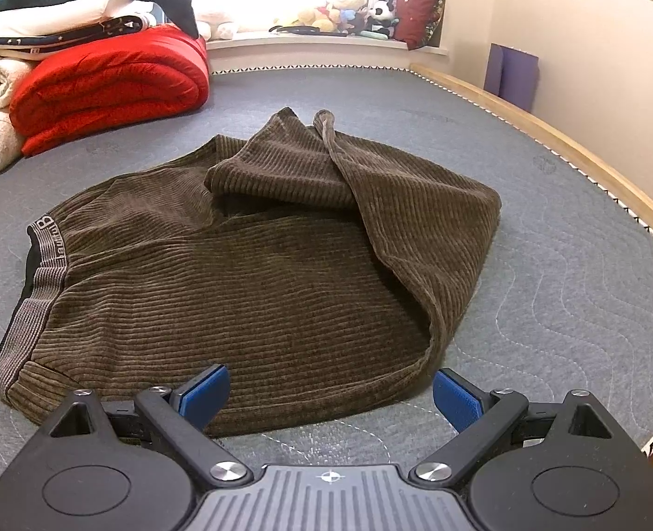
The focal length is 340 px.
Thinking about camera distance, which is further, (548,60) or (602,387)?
(548,60)

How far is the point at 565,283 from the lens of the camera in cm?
35.7

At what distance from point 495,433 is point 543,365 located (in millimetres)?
261

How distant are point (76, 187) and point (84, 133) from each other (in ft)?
1.253

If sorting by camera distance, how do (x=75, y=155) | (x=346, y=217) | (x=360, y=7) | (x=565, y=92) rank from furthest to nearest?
(x=360, y=7) > (x=565, y=92) > (x=75, y=155) > (x=346, y=217)

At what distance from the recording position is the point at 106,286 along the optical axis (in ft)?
1.002

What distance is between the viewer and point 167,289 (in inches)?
12.29

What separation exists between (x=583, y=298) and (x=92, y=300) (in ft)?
1.761

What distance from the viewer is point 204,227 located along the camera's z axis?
0.383 m

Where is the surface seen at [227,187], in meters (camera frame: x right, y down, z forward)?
(-0.111, -0.090, 0.383)

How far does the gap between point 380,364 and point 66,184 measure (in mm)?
664

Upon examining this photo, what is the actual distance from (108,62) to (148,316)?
2.547ft

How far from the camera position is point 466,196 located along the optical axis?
0.387m

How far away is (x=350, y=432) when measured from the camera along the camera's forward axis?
225 mm

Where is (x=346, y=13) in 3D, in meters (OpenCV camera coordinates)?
(0.088, -1.193, 1.353)

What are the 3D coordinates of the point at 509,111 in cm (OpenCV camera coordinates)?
(53.3, -46.4, 86.6)

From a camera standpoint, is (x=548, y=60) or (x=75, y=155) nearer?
(x=75, y=155)

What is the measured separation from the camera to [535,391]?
247mm

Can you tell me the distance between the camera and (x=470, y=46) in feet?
4.348

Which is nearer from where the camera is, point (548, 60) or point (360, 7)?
point (548, 60)

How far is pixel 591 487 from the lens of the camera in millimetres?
40

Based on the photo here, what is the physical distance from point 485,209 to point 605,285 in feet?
0.670

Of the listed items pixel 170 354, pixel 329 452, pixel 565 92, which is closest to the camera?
pixel 329 452
